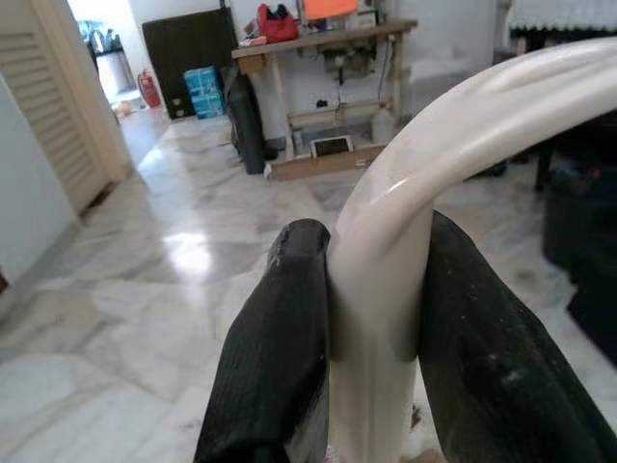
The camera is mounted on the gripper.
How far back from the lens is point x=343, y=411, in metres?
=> Approx. 0.092 m.
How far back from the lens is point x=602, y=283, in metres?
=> Approx. 0.898 m.
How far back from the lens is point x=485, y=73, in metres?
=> Approx. 0.067 m.
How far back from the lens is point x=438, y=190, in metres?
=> Approx. 0.060 m.
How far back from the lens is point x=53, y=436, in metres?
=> Approx. 0.958 m.
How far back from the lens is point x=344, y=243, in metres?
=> Approx. 0.069 m.
